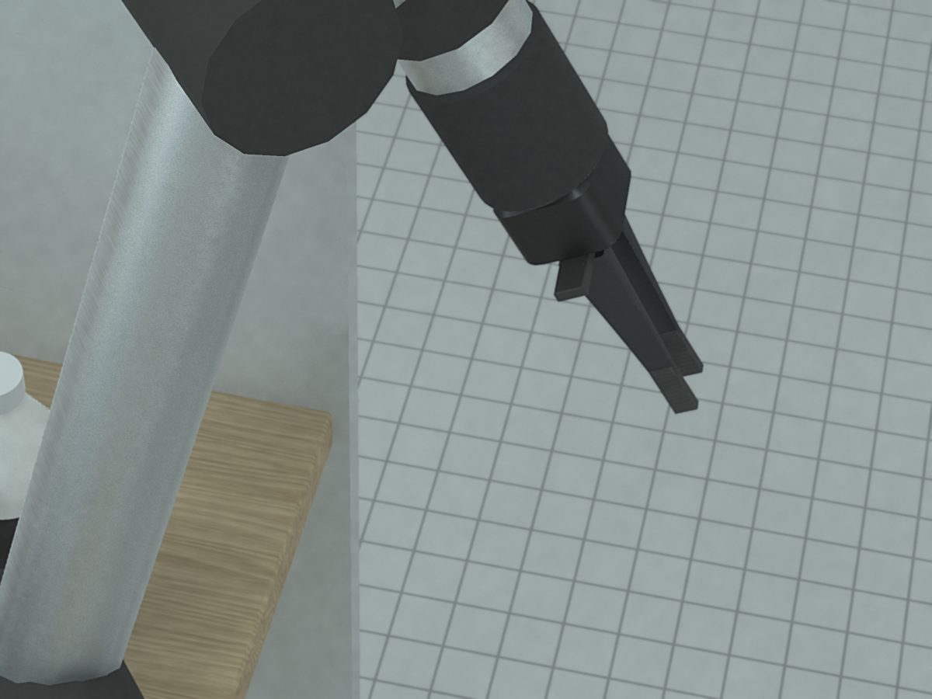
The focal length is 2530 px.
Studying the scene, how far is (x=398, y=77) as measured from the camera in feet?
9.25

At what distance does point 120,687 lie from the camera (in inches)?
43.68

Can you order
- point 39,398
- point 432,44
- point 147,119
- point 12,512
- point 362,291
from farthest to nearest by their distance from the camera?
point 362,291, point 39,398, point 12,512, point 432,44, point 147,119

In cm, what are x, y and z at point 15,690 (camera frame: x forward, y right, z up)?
(109.9, -19.6, -14.8)

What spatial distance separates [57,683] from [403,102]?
5.723 feet

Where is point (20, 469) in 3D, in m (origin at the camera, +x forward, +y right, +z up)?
(1.208, -0.213, -0.057)

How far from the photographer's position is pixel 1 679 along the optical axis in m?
1.10

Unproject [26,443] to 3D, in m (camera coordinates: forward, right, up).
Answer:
(1.208, -0.210, -0.045)

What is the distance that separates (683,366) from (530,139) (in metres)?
0.20

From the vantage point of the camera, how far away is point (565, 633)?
90.19 inches

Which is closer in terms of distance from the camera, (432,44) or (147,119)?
(147,119)

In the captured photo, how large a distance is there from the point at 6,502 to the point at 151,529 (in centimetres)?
17.9

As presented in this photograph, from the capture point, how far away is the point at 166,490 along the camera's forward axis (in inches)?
41.15

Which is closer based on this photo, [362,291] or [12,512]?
[12,512]

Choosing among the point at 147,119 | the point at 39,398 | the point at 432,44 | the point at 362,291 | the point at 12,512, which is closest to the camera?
the point at 147,119

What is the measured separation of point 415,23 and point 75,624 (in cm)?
29.3

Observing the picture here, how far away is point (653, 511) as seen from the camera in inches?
94.21

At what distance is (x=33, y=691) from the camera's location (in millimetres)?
1095

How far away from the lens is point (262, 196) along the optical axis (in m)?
0.96

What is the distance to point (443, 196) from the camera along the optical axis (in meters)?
2.69

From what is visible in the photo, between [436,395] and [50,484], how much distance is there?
1453 millimetres

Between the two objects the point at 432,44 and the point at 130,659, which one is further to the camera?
the point at 130,659

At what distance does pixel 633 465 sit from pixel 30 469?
127.7 cm
